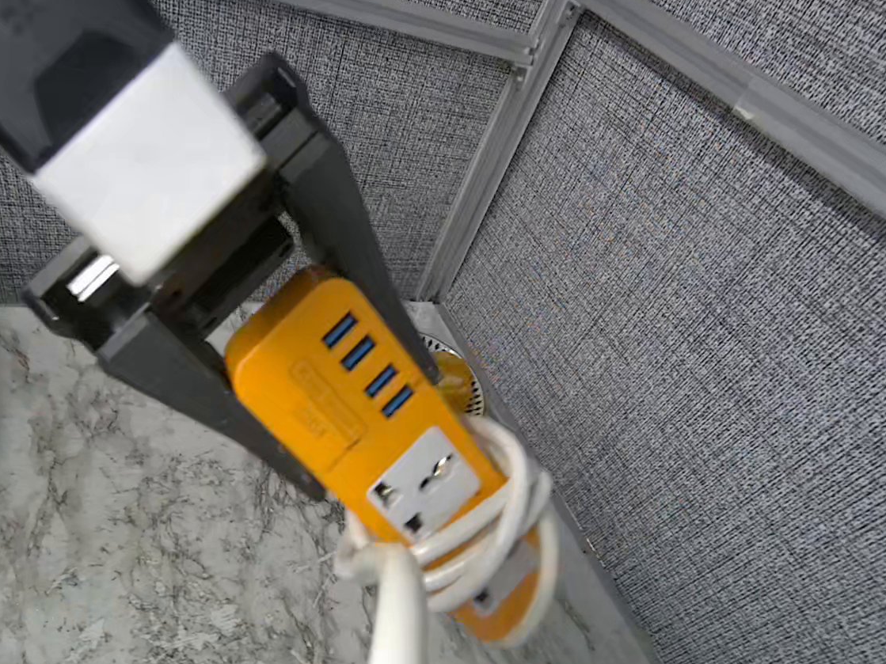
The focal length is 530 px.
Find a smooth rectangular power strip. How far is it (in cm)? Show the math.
Location: (327, 377)
Opposite edges: (266, 303), (443, 525)
Size in pixels = sqrt((443 - 266)**2 + (525 - 303)**2) = 284 px
True size ~ 9.3 cm
Distance from the camera = focal length * true size / size in pixels = 530 * 9.3 / 284 = 17.4 cm
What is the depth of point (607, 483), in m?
0.735
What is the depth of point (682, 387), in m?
0.636
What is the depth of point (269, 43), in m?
0.630
